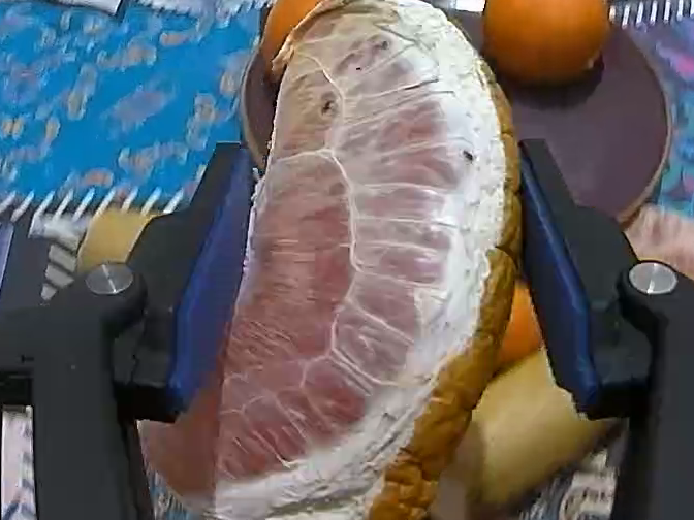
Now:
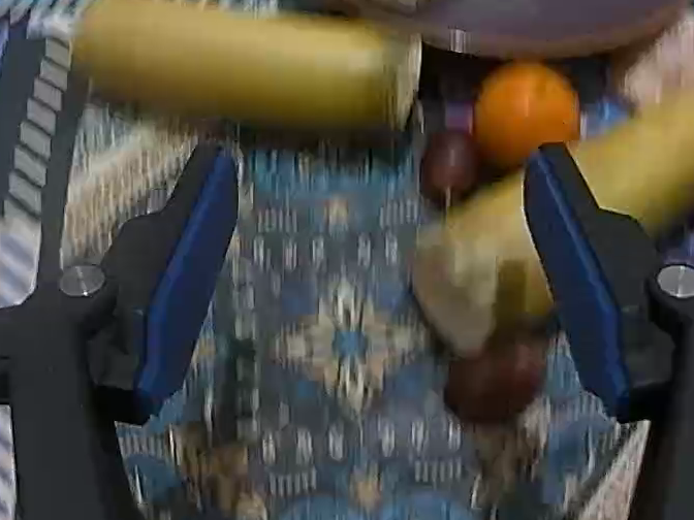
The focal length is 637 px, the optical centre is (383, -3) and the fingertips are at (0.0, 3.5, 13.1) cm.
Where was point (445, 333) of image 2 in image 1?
[432, 515]
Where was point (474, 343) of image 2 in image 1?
out of view
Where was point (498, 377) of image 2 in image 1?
out of view
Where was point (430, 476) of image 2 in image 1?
out of view
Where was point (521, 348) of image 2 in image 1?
out of view
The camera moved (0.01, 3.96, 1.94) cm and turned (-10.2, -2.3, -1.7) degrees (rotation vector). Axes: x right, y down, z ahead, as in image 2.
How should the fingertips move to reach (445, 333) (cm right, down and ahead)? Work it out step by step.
In image 1: (432, 515)
Lens distortion: too large to triangulate
Depth by eye ≈ 14.7 cm
Right of the camera ≈ 1.6 cm
Down from the camera ≈ 8.7 cm
From the fingertips = (right, down, depth) − fingertips = (1.6, 8.7, 14.7) − (0.0, 3.5, 13.1) = (1.6, 5.2, 1.6) cm
Between the fingers? no
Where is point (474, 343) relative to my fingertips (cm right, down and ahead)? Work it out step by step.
In image 1: out of view, so can't triangulate
Depth by eye ≈ 13.6 cm
Right of the camera ≈ 2.2 cm
Down from the camera ≈ 8.3 cm
From the fingertips = (right, down, depth) − fingertips = (2.2, 8.3, 13.6) − (0.0, 3.5, 13.1) = (2.2, 4.8, 0.5) cm
Between the fingers? no
